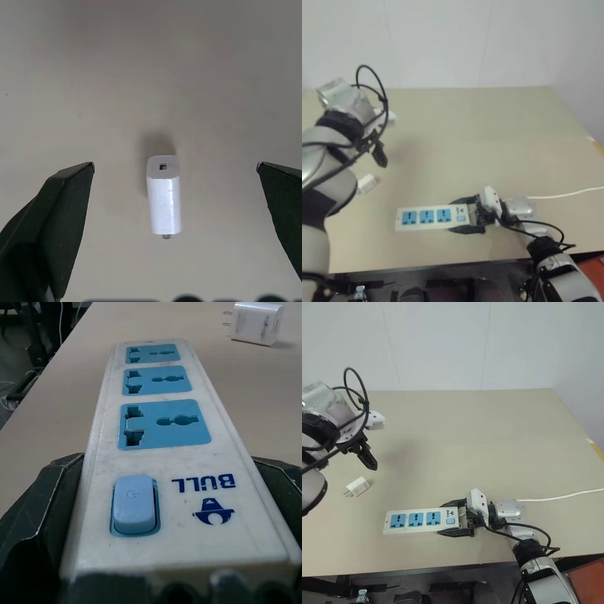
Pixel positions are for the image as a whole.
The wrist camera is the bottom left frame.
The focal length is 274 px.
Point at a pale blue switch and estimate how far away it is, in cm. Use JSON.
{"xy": [134, 504], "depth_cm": 6.7}
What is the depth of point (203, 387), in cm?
12.4
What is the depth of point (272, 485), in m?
0.075
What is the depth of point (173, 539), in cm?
6.3
